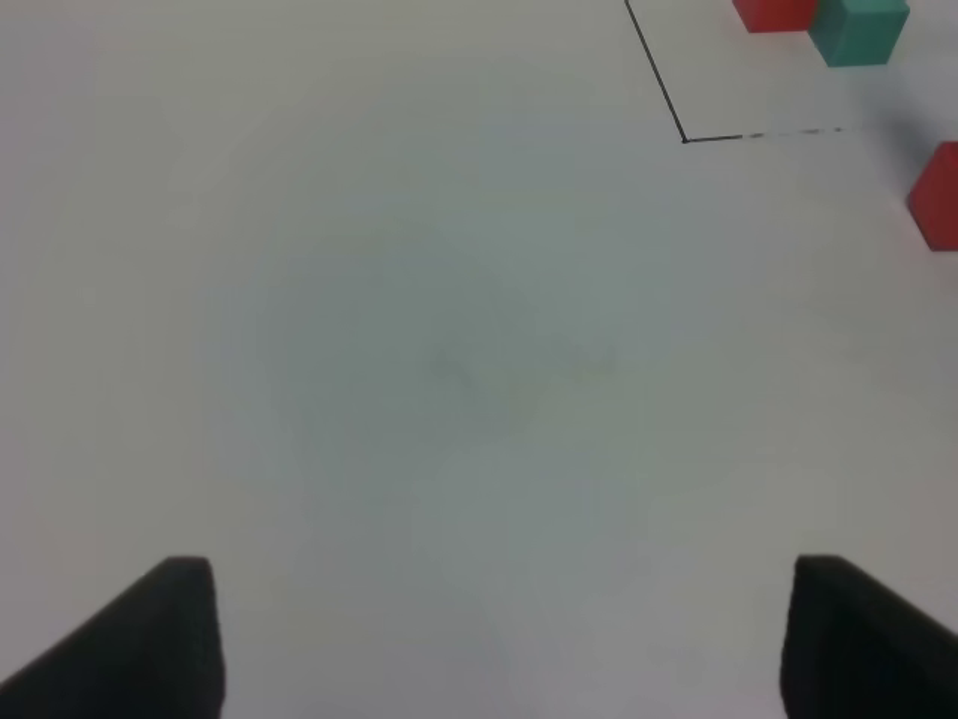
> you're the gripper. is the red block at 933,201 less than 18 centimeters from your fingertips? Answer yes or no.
no
